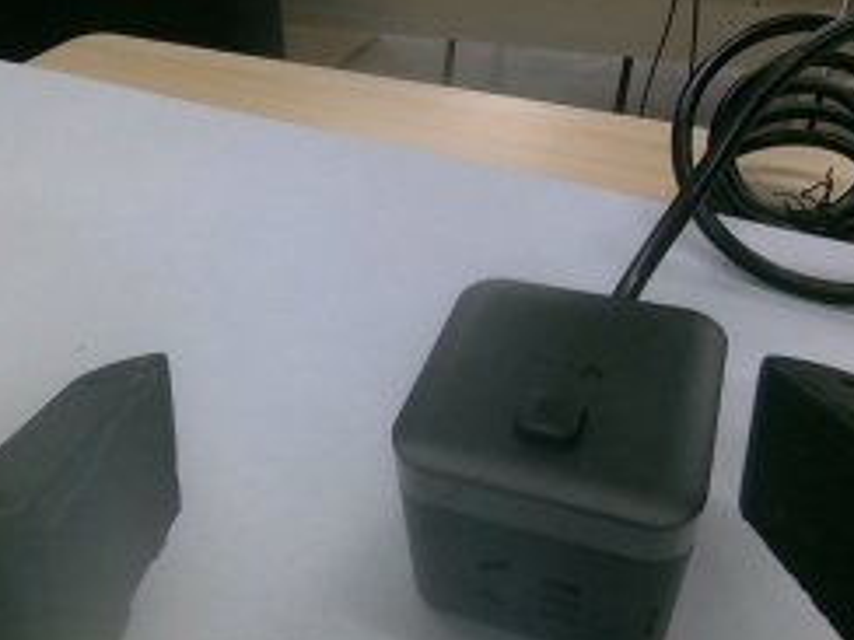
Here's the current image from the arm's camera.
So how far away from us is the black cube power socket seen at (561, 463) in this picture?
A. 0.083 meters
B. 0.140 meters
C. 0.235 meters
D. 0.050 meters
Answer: B.
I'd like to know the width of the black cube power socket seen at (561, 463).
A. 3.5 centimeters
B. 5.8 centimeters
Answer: B.
